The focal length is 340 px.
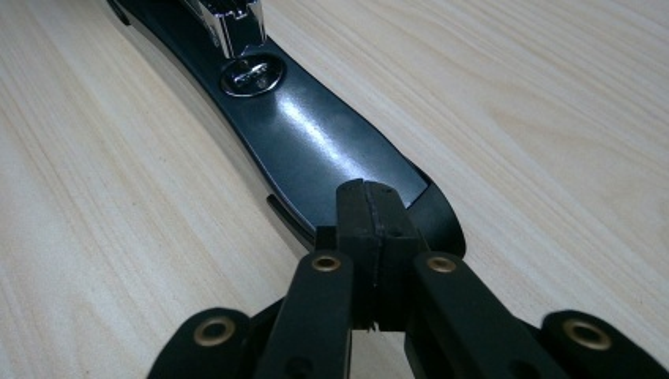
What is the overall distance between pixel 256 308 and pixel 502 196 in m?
0.103

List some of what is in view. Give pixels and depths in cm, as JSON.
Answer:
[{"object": "round metal anvil", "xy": [253, 75], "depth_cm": 14.1}]

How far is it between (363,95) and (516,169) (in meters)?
0.074

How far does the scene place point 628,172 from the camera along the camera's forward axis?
0.144 meters

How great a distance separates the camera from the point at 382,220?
0.079 metres

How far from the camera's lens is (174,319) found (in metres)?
0.113

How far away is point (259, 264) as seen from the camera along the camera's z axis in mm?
122

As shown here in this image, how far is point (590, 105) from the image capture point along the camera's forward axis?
0.161 metres

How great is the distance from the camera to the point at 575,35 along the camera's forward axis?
0.185 m

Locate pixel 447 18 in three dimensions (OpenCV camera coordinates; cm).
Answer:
(6.3, -9.4, 18.8)

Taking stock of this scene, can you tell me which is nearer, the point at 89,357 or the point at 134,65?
the point at 89,357

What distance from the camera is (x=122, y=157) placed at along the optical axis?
141mm

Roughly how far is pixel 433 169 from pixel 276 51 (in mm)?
84

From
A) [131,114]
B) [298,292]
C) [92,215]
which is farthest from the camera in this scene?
[131,114]

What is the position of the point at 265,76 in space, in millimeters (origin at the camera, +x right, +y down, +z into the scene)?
(-28, -46, 141)

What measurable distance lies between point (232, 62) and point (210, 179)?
0.050 meters

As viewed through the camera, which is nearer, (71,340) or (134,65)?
(71,340)

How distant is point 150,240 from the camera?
125mm
